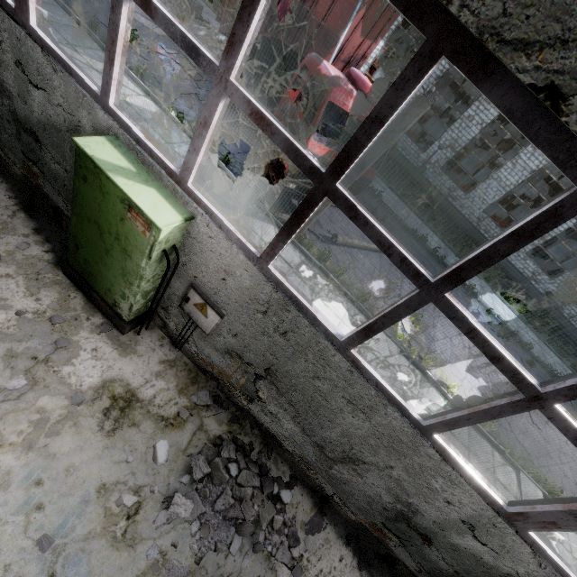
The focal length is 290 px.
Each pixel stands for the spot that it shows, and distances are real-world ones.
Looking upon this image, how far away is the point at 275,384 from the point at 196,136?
127 inches

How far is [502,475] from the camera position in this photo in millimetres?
8172

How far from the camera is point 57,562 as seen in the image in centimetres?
303

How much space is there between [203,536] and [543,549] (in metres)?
3.99

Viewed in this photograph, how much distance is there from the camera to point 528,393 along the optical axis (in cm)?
250

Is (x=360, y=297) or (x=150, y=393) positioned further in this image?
(x=360, y=297)

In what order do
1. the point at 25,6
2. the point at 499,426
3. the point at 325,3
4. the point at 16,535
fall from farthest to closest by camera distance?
the point at 499,426, the point at 325,3, the point at 25,6, the point at 16,535

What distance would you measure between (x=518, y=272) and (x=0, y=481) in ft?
82.2

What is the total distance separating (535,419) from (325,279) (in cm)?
1028

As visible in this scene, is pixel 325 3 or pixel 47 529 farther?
pixel 325 3

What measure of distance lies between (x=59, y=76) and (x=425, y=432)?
5.91 m

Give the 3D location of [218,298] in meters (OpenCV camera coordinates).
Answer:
(-0.93, 0.14, 3.85)

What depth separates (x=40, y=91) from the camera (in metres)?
3.69

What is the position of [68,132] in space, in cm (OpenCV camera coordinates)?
(-290, -204, 379)

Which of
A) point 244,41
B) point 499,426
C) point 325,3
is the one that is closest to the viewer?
point 244,41

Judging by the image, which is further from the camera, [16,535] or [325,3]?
[325,3]

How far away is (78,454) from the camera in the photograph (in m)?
3.56

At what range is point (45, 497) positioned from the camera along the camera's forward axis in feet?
10.6

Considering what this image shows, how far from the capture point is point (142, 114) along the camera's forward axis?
830cm

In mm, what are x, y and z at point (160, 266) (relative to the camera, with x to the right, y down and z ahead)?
(-1662, -286, 3732)

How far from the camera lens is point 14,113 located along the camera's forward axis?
13.6 ft

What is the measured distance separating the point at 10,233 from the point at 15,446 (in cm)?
318

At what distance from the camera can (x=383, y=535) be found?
4531mm
